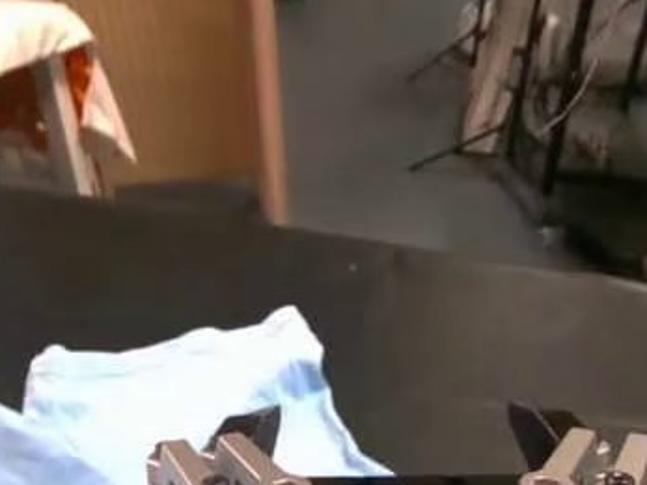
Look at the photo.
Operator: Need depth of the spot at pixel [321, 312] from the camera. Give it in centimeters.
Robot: About 40.0 centimeters
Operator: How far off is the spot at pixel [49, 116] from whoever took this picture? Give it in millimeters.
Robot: About 1142 millimeters
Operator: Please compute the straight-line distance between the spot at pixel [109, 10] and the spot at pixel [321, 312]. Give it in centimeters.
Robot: About 160.7 centimeters
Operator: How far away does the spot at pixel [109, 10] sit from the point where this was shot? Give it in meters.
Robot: About 1.741 meters
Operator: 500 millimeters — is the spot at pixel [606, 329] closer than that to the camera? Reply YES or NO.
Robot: YES
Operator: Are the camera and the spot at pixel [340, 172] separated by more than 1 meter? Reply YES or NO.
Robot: YES
